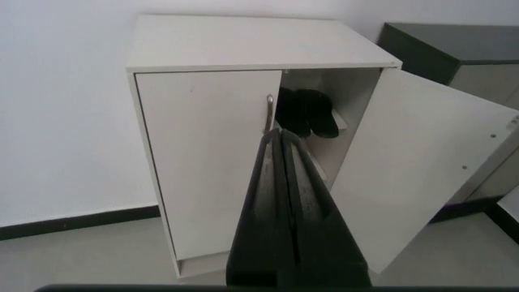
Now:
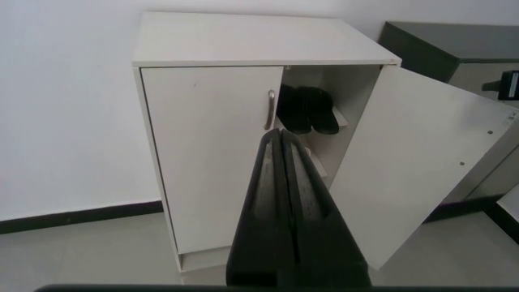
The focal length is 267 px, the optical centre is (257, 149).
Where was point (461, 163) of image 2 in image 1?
[464, 167]
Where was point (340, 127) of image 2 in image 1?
[340, 130]
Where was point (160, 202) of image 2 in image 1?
[157, 206]
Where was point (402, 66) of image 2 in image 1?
[403, 68]
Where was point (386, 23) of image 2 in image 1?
[385, 24]
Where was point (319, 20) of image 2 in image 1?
[318, 22]
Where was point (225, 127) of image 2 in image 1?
[223, 132]
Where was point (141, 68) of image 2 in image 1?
[136, 74]
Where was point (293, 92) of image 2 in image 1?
[292, 94]
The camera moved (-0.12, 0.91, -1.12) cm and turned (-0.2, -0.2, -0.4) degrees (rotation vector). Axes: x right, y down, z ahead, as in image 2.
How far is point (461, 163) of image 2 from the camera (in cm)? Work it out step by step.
Same point in image 1: (464, 167)
Lens distortion: small
Without the rotation = (464, 167) rotated by (0.2, 0.2, 0.4) degrees = (465, 168)
Parallax in y = 168 - 163 = 5 px, too small to triangulate
Estimated depth: about 53.3 cm
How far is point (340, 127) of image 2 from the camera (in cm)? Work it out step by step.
Same point in image 1: (340, 130)
Lens distortion: small
Without the rotation = (340, 130) rotated by (0.2, 0.2, 0.4) degrees = (341, 130)
Parallax in y = 130 - 127 = 3 px, too small to triangulate
Estimated depth: about 77.5 cm
